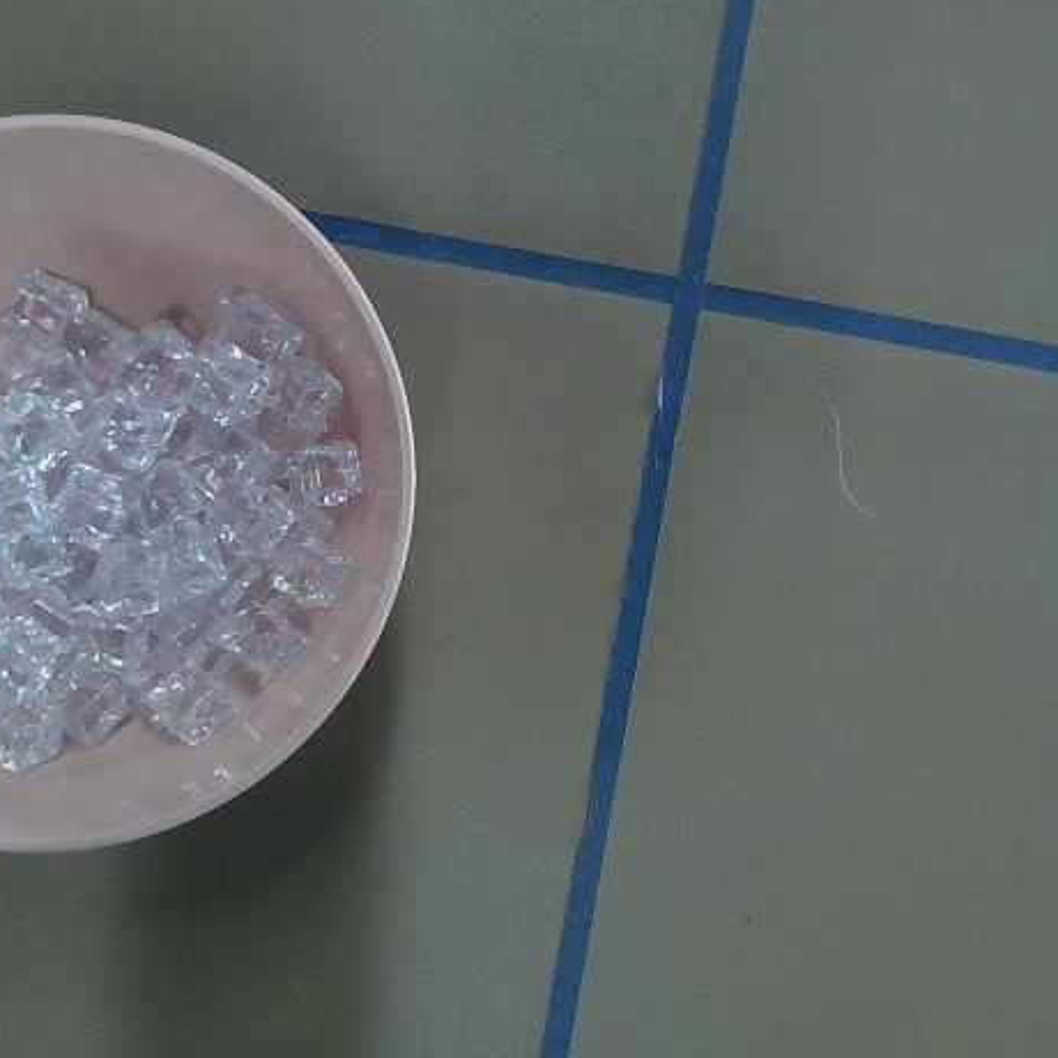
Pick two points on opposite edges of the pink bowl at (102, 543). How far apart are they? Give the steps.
Physical span ≈ 19.8 cm
Opposite edges: (102, 120), (102, 842)
Span in the image = 842 - 120 = 722 px
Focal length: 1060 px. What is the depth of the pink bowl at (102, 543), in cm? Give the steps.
Depth = focal length * physical span / span in the image = 1060 * 19.8 / 722 = 29.1 cm
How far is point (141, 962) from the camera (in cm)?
37.9
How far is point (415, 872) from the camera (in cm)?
38.3
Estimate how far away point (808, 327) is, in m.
0.39
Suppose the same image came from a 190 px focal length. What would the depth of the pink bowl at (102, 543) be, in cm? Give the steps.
Depth = focal length * physical span / span in the image = 190 * 19.8 / 722 = 5.2 cm
